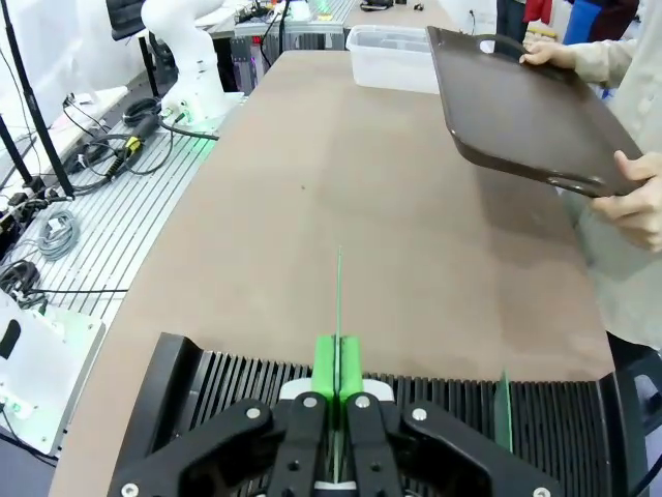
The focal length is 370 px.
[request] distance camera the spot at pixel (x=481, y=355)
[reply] Approx. 35.4 centimeters
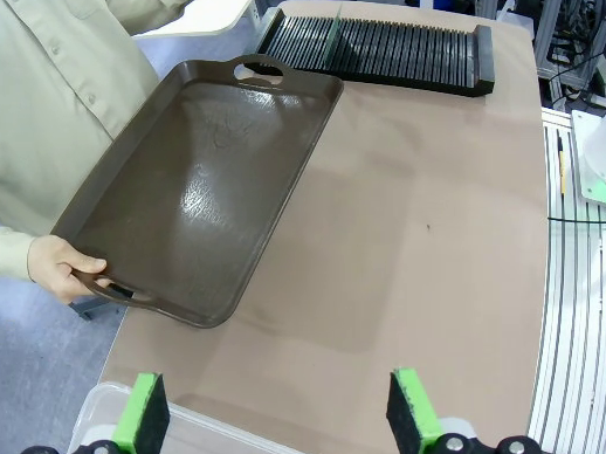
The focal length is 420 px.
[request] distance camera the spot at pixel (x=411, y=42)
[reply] Approx. 76.9 centimeters
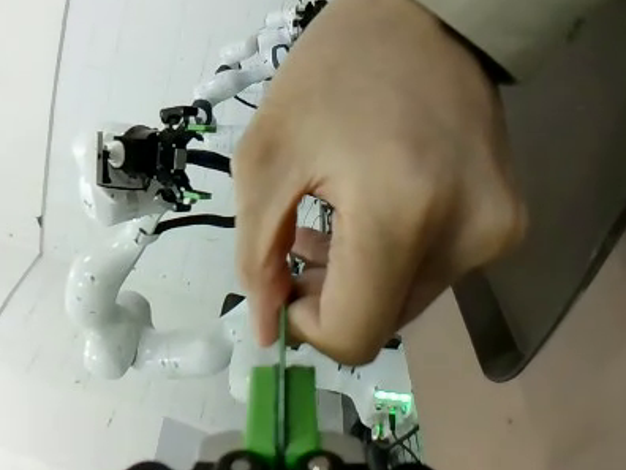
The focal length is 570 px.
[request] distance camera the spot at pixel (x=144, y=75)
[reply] Approx. 330.0 centimeters
